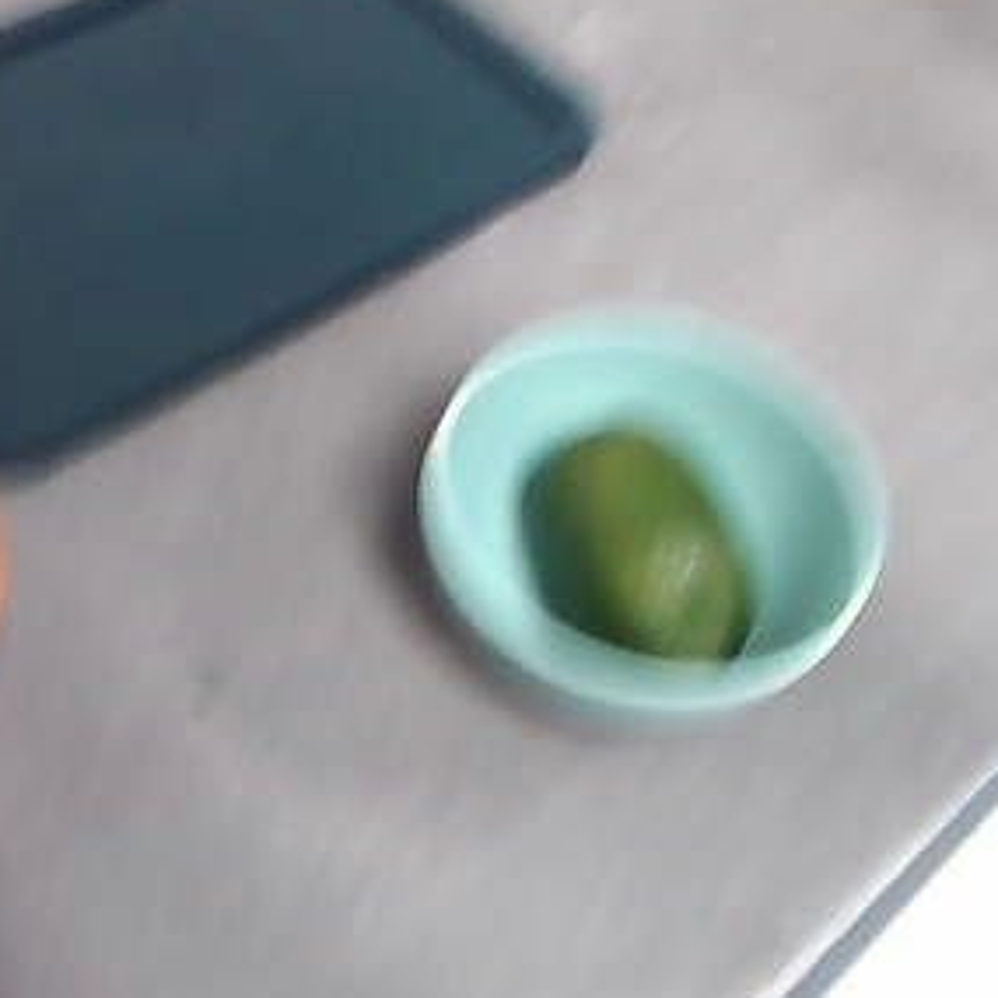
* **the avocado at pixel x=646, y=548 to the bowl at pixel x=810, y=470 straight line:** 5.6 centimeters.
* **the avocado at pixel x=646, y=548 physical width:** 5.6 centimeters.
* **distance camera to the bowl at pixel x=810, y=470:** 45.1 centimeters.
